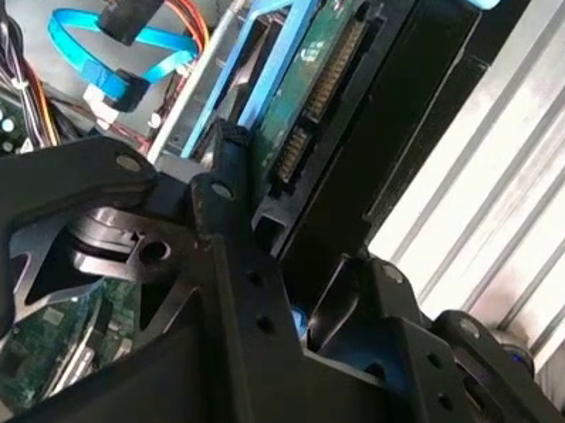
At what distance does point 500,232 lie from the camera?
0.467 meters

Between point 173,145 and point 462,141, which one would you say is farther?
point 462,141

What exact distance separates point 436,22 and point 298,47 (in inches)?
1.96

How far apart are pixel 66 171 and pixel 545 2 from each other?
41.4 cm

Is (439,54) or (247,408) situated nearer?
(247,408)

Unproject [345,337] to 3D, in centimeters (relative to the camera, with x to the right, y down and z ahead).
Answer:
(1.3, 2.6, 11.8)

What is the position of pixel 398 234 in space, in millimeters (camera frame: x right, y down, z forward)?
(91, 19, 454)

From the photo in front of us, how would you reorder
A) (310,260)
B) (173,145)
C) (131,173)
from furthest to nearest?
(173,145)
(310,260)
(131,173)

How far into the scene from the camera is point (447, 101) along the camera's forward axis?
241 millimetres

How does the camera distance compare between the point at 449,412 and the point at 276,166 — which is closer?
the point at 449,412

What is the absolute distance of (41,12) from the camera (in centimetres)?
36.4

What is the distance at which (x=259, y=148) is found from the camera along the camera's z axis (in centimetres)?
14.3

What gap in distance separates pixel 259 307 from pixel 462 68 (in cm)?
18.6

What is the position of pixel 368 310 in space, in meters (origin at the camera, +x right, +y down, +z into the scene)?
(0.017, 0.020, 0.114)

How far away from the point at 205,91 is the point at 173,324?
0.176 meters

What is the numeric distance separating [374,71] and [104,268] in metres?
0.066

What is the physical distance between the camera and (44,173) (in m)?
0.092

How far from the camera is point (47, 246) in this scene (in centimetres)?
9.1

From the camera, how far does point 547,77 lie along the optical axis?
431 mm

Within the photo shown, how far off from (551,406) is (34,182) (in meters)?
0.100

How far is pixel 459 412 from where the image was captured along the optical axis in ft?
0.283

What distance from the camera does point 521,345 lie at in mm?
493

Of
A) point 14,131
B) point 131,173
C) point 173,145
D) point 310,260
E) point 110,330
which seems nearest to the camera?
point 131,173
